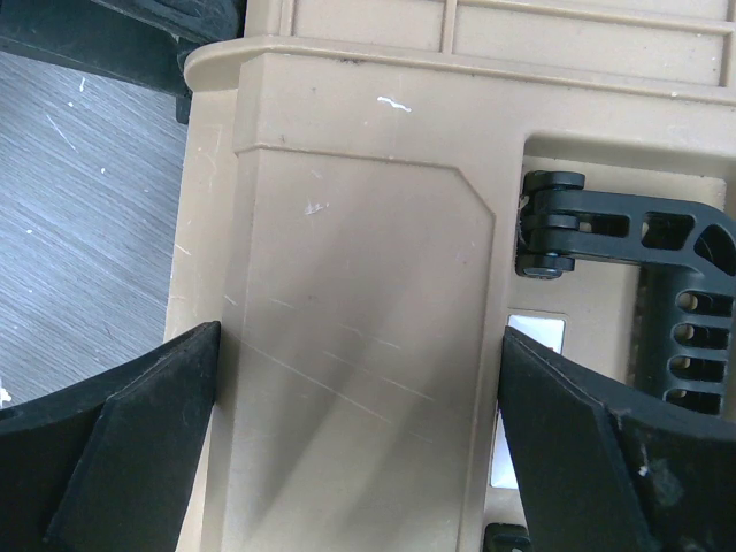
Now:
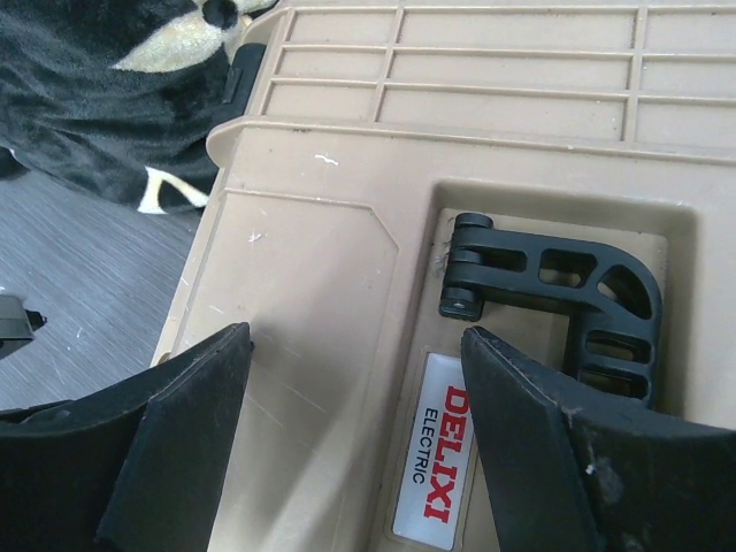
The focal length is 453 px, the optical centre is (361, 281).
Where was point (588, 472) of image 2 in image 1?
on the gripper
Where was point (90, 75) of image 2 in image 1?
out of view
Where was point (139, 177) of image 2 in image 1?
out of view
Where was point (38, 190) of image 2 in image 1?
out of view
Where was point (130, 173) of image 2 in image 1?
out of view
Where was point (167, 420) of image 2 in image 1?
on the gripper
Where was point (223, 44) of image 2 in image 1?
out of view
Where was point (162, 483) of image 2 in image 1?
on the gripper
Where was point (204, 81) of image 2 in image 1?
out of view
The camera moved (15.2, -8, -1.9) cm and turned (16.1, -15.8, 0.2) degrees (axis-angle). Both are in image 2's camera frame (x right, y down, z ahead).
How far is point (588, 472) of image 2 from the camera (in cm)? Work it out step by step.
Same point in image 1: it moves with the camera, so can't triangulate
Estimated depth ≈ 6.8 cm
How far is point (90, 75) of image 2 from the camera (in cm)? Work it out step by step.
Same point in image 1: out of view, so can't triangulate
Estimated depth ≈ 29.6 cm
